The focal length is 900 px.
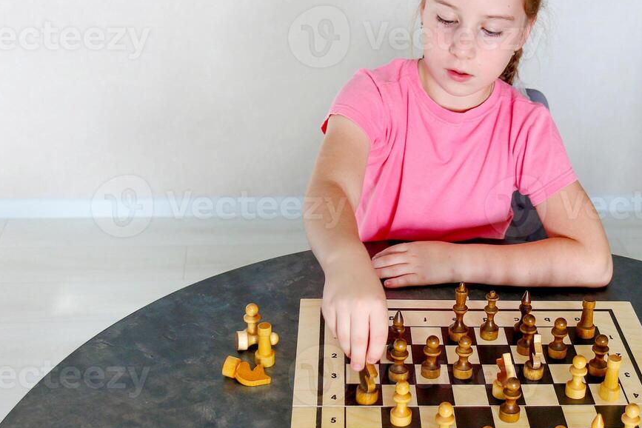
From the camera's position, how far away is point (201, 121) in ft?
10.9

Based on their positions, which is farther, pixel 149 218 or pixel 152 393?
pixel 149 218

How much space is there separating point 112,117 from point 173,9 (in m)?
0.46

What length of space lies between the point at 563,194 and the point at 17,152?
2.29m

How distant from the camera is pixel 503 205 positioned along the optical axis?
6.19 ft

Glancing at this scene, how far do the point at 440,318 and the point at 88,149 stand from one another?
2.23 metres

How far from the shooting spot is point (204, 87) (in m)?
3.28

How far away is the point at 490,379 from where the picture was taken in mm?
1280

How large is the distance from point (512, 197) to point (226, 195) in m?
1.67

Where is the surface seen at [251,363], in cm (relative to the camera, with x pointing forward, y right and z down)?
(131, -10, 22)

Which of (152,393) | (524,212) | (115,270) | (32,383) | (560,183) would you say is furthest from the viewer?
(115,270)

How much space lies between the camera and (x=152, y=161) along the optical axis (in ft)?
11.1

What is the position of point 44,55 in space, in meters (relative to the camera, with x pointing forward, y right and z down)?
(3.22, -0.97, -0.56)

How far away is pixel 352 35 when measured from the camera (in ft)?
10.5

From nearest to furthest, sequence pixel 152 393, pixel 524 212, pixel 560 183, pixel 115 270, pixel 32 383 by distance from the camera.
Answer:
pixel 152 393 → pixel 560 183 → pixel 524 212 → pixel 32 383 → pixel 115 270

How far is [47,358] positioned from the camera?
103 inches

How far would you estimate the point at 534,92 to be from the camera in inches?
82.0

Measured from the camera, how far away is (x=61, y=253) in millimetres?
3193

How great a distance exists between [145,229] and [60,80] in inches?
24.0

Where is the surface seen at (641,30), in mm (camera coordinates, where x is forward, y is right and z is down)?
(3221, 1164, -666)

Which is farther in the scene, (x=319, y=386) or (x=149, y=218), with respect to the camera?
(x=149, y=218)

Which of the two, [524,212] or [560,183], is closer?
[560,183]

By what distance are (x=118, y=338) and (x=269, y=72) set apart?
2.02 m
